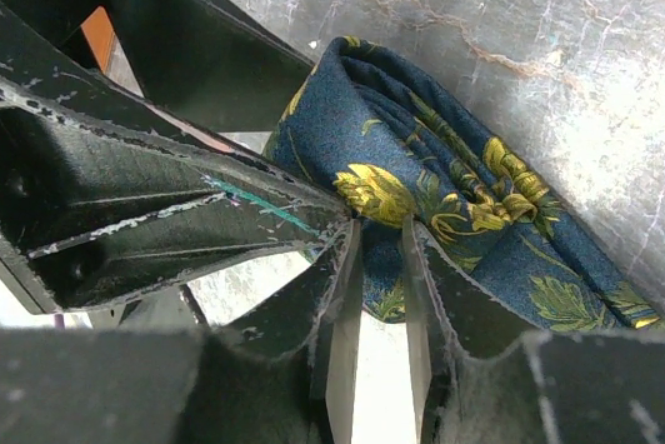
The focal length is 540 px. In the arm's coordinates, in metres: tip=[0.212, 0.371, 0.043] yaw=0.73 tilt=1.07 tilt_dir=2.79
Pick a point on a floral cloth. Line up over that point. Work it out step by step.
Floral cloth: at (378, 135)
Where the gripper would land: (382, 232)
Gap right in the picture ≈ 0.003 m
Gap up in the picture ≈ 0.026 m
Picture right, in the arm's axes = (cos(yaw), sin(yaw)) = (cos(0.73), sin(0.73)) = (0.745, 0.667)
Picture up, in the arm's axes = (-sin(yaw), cos(yaw)) = (-0.667, 0.745)
Move = gap right · picture right + gap up · picture up = 0.003 · (0.745, 0.667) + 0.026 · (-0.667, 0.745) = (-0.015, 0.021) m
New position = tip + move = (0.212, 0.371) + (-0.015, 0.021) = (0.197, 0.392) m
Distance to move = √((-0.015)² + 0.021²) = 0.026 m
Lined up before moving (within 0.02 m)? 0.026 ≥ 0.02, so no
